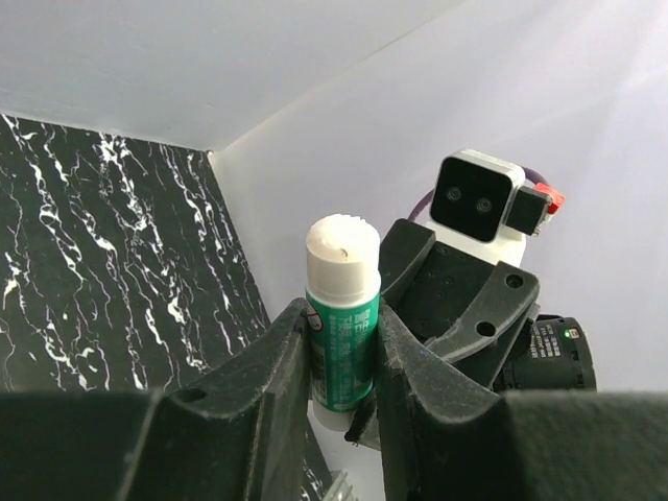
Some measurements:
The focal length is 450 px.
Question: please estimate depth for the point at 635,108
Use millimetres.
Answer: 656 millimetres

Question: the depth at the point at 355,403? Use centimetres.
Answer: 13.3 centimetres

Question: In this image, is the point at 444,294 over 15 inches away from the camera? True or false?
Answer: False

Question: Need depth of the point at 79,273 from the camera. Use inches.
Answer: 22.2 inches

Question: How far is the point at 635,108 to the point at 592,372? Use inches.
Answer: 22.5 inches

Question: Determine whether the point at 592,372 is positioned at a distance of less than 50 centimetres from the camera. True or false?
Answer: True

